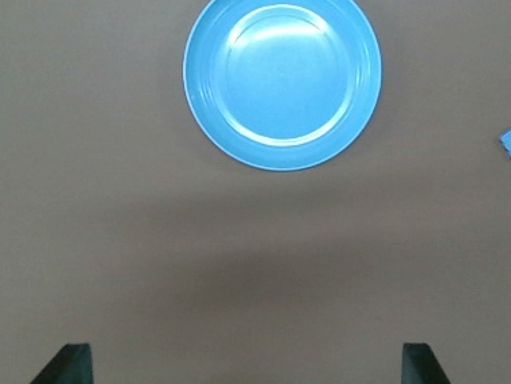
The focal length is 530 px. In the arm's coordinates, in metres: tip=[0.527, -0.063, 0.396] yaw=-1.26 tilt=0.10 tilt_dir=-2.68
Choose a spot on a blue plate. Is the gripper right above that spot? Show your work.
Blue plate: at (283, 72)
Going straight down, the gripper lands at: (266, 147)
Error right in the image ≈ 0.020 m
Error up in the image ≈ 0.076 m
Image right, in the arm's axes = (cos(yaw), sin(yaw)) = (cos(-1.26), sin(-1.26)) = (0.306, -0.952)
Image up, in the arm's axes = (-sin(yaw), cos(yaw)) = (0.952, 0.306)
Move = error right × image right + error up × image up = 0.020 × (0.306, -0.952) + 0.076 × (0.952, 0.306) = (0.078, 0.004) m
New position = tip + move = (0.527, -0.063) + (0.078, 0.004) = (0.605, -0.059) m
Distance to move = √(0.078² + 0.004²) = 0.078 m
Lined up (within 0.02 m)? 0.078 ≥ 0.02, so no
